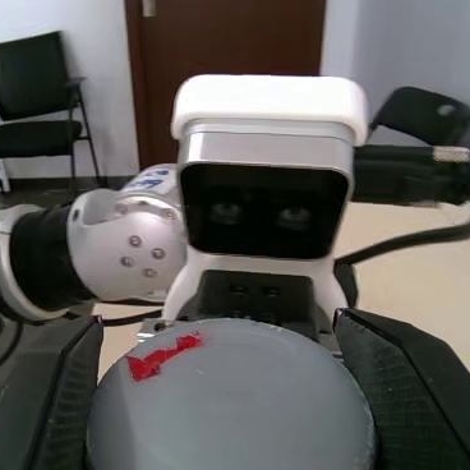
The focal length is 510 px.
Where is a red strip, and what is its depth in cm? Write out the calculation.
Location: (142, 368)
Edge pixels: (131, 370), (201, 344)
Size in pixels = sqrt((201 - 131)^2 + (370 - 344)^2) = 75 px
True size ≈ 1.4 cm
Depth = focal length * true size / size in pixels = 510 * 1.4 / 75 = 9.5 cm
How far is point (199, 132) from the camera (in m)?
0.127
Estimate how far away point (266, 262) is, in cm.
15.6
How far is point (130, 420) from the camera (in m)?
0.079
